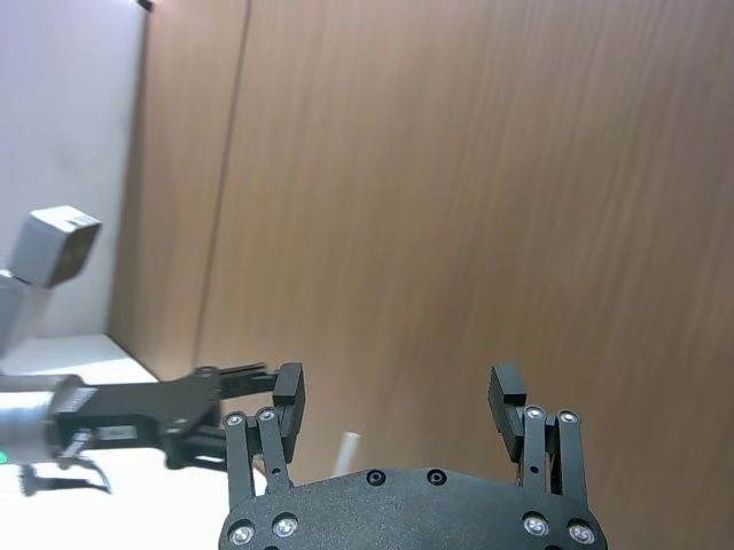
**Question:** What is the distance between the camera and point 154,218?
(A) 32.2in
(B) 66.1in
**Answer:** (A) 32.2in

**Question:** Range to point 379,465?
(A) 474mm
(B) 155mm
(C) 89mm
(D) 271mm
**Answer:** (A) 474mm

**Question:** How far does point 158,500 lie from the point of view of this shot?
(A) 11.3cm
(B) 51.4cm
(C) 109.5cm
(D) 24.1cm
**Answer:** (B) 51.4cm

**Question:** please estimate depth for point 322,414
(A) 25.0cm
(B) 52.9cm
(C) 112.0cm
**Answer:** (B) 52.9cm

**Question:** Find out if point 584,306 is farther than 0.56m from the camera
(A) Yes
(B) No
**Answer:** (B) No

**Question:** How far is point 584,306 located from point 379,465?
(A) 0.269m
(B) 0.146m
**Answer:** (A) 0.269m

